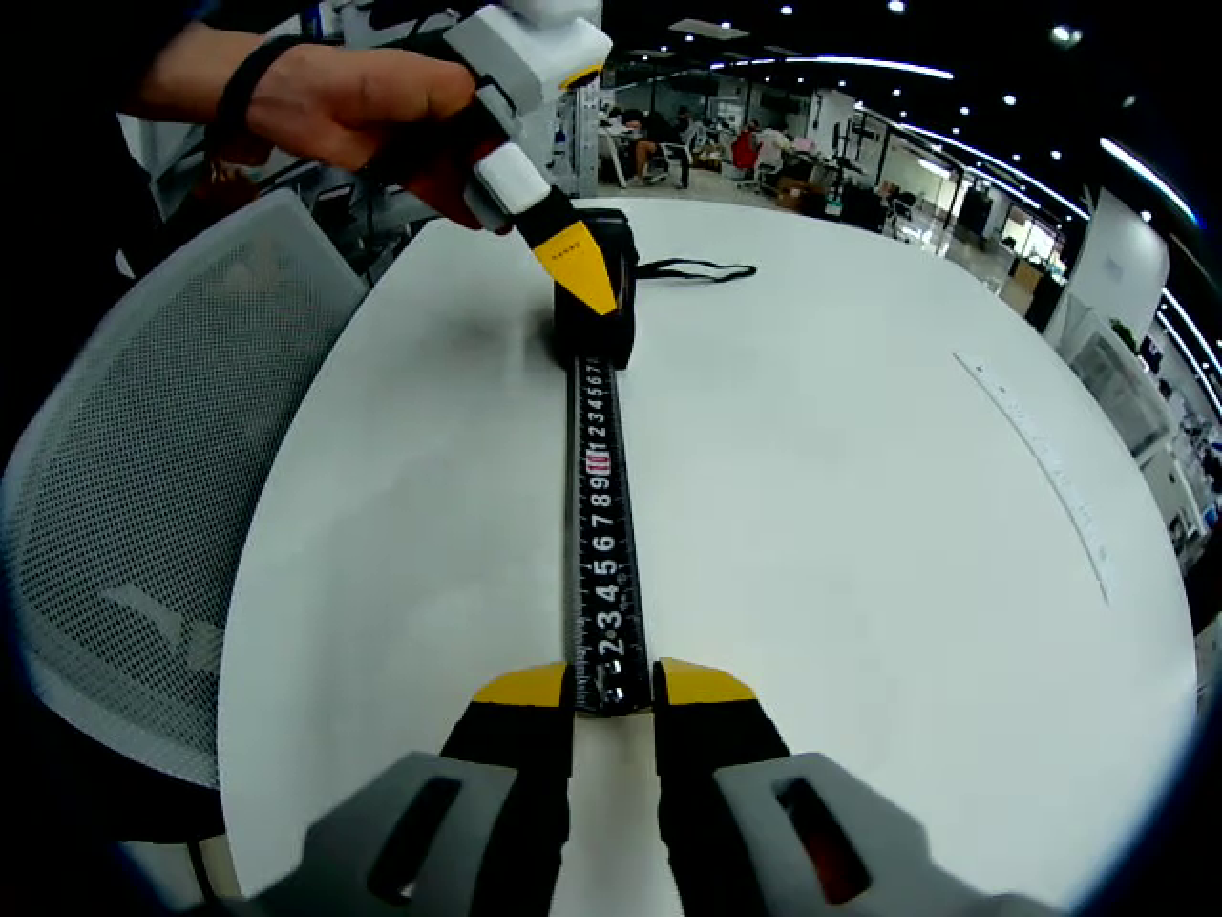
**the tape measure at column 608, row 658, width
(Unit: m) Reply in plain English.**
I'd estimate 0.023 metres.

